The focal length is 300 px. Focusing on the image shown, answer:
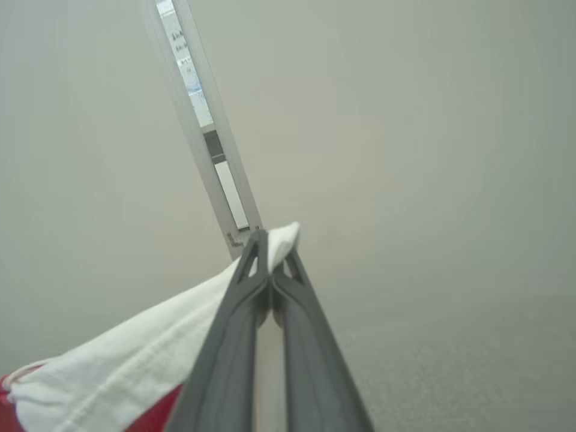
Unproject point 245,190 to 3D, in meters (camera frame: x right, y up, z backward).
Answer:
(-0.096, 0.056, -0.656)

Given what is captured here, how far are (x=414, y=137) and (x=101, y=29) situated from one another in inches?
27.50

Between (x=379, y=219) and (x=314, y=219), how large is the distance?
0.141 metres

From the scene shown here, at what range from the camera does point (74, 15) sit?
1.880ft

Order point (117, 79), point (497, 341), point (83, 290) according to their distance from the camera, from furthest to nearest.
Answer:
point (83, 290)
point (117, 79)
point (497, 341)

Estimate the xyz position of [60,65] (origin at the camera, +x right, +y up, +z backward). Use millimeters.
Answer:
(-502, 334, -593)

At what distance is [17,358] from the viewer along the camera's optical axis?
2.523 ft

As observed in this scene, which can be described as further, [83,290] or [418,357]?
[83,290]

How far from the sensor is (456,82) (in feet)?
1.997

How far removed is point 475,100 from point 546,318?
43.4 centimetres

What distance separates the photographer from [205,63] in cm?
56.0

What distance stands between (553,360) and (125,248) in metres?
0.774

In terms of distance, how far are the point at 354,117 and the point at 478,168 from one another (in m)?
0.279

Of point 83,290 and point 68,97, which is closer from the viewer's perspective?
point 68,97

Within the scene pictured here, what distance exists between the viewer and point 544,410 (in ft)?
0.859

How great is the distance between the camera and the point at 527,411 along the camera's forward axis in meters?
0.265

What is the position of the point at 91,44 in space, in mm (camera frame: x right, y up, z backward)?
(-422, 372, -585)

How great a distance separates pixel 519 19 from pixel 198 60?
61.9 centimetres

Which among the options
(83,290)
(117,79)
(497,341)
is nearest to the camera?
(497,341)

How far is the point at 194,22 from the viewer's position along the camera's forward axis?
0.528 meters

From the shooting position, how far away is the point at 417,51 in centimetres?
59.6

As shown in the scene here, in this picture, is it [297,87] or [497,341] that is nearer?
[497,341]

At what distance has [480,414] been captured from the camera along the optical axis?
10.77 inches
